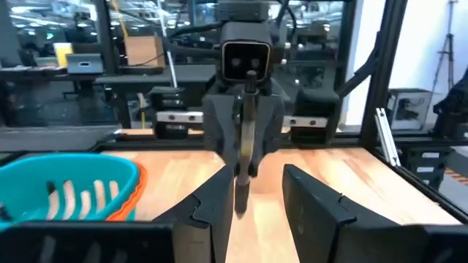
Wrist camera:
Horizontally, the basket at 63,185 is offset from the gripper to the left.
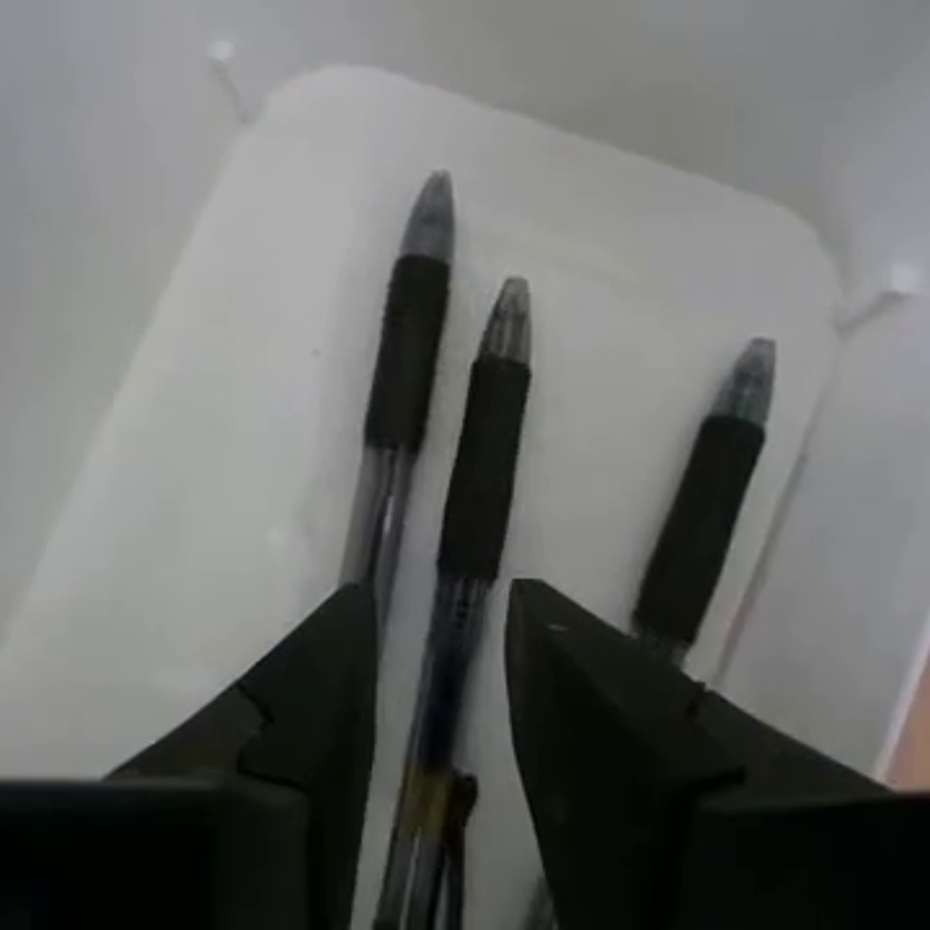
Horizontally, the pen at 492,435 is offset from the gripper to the right.
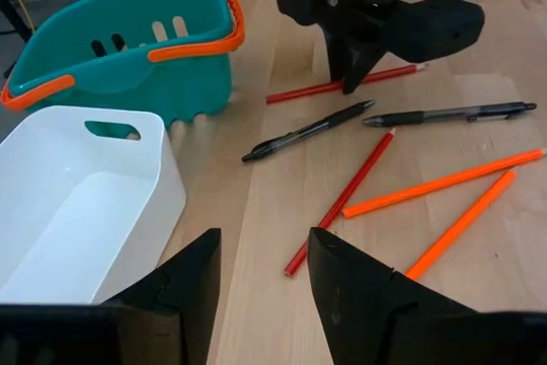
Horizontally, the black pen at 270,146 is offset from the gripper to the right.
